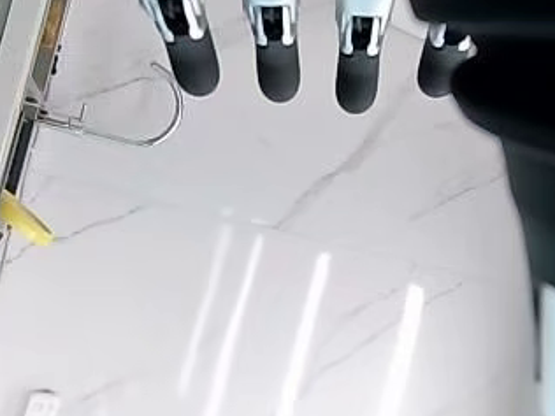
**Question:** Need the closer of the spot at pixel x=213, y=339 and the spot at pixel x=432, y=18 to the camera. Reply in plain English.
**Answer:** Between the spot at pixel x=432, y=18 and the spot at pixel x=213, y=339, the nearer to the camera turns out to be the spot at pixel x=432, y=18.

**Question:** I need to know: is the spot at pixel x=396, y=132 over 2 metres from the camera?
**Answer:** No.

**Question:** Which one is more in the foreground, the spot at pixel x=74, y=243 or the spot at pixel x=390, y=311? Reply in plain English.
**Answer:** Looking at the spot at pixel x=74, y=243 and the spot at pixel x=390, y=311, the camera sits closer to the spot at pixel x=74, y=243.

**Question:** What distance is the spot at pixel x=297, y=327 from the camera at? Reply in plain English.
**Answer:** In camera coordinates, the spot at pixel x=297, y=327 has a depth of 1.53 metres.

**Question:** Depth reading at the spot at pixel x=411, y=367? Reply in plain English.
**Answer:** In this image, the depth of the spot at pixel x=411, y=367 is roughly 1.67 metres.

